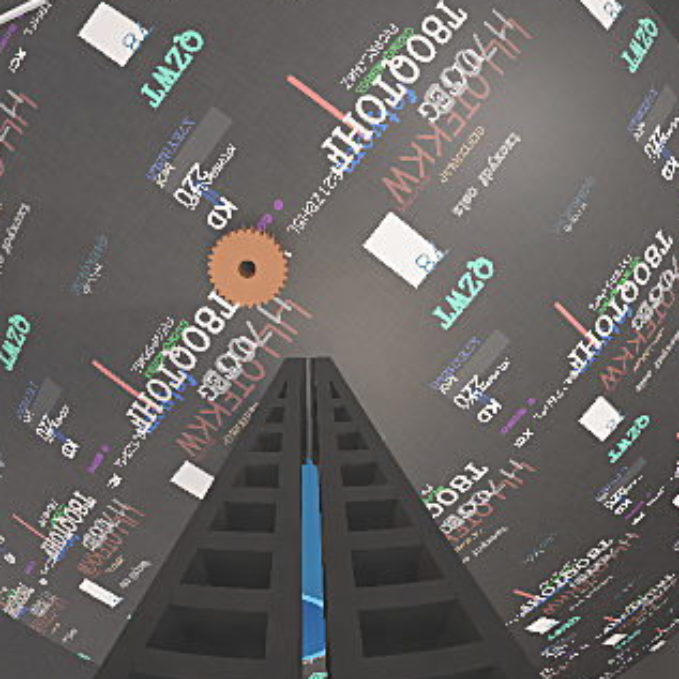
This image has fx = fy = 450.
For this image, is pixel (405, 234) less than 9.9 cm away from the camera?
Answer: no
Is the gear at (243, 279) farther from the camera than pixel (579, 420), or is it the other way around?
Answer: That would be pixel (579, 420).
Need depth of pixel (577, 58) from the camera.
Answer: It's 18.8 cm away.
